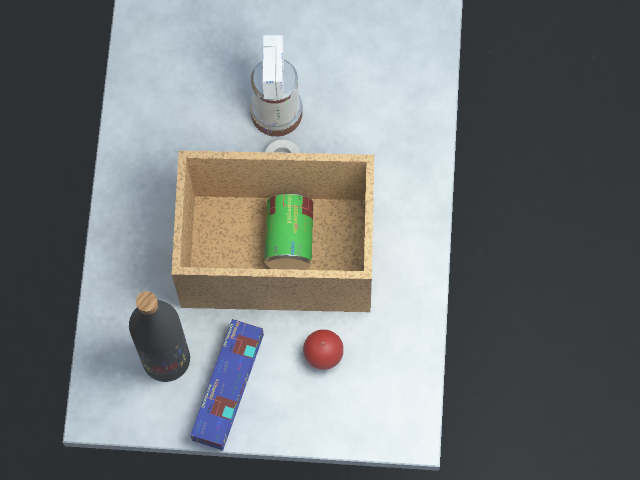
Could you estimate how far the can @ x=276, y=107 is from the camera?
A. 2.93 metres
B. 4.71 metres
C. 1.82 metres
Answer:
A
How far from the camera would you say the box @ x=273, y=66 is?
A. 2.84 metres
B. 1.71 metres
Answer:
A
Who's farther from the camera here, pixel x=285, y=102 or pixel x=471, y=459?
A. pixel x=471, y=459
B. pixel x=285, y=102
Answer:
A
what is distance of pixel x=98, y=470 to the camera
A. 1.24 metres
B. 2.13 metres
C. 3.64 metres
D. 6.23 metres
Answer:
C
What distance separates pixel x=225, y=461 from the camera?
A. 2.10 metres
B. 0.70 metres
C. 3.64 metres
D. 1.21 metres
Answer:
C
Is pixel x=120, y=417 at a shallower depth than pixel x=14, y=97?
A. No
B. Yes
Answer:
B
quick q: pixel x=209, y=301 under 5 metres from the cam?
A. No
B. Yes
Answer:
B
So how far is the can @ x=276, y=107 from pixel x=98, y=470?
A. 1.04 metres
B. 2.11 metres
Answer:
A
